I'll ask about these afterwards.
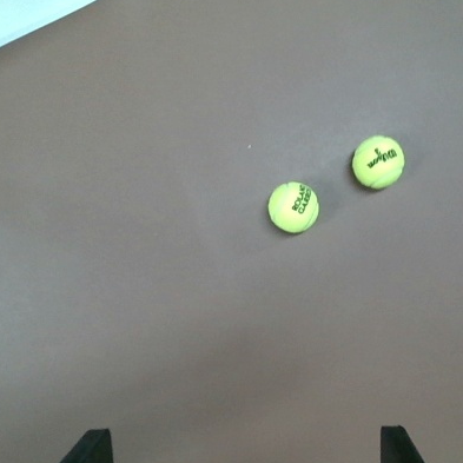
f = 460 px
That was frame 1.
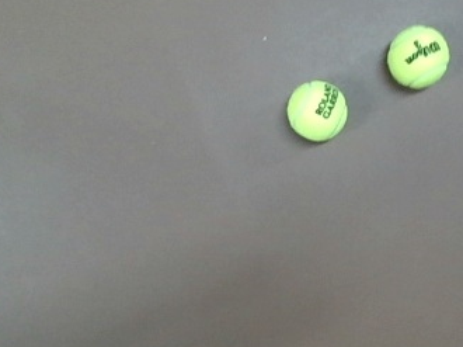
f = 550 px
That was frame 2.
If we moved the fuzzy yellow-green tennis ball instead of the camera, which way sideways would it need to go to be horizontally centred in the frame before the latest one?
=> Left
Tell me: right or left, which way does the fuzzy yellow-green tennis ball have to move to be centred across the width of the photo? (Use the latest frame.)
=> Left
